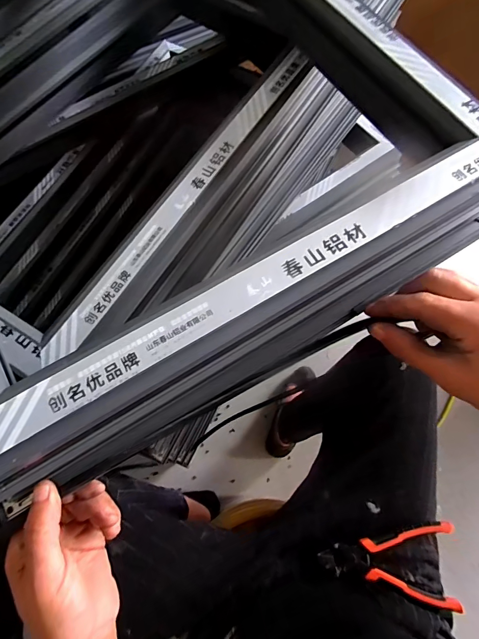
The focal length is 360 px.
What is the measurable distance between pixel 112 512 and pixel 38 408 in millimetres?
106

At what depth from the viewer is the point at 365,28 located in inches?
13.86

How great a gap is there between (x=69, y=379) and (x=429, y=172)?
0.987 ft

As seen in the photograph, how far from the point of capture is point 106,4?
67.2 centimetres

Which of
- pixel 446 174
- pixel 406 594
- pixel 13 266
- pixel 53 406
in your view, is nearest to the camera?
pixel 53 406

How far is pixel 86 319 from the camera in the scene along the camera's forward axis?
0.327 meters

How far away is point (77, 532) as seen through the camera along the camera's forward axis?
295 millimetres

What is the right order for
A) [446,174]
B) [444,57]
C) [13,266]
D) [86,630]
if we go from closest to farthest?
[86,630] → [446,174] → [13,266] → [444,57]

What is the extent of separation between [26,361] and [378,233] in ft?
1.010

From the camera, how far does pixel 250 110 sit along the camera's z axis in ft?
1.368

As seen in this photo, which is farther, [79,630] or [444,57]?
[444,57]

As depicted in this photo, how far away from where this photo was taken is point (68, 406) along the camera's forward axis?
225 mm

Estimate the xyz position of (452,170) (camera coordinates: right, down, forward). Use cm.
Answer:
(17.2, -12.0, 29.1)

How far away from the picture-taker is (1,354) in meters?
0.309

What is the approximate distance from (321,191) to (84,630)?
2.205ft

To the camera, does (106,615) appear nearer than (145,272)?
Yes

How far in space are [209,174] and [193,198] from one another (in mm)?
35

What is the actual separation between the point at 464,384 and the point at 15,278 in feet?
2.728

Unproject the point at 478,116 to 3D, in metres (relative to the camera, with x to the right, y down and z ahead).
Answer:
(0.207, -0.175, 0.312)

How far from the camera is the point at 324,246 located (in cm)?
26.5

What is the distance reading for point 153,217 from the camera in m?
0.368

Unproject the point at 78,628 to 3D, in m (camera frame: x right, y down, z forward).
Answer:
(-0.109, 0.209, 0.244)

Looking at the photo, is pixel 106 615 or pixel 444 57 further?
pixel 444 57
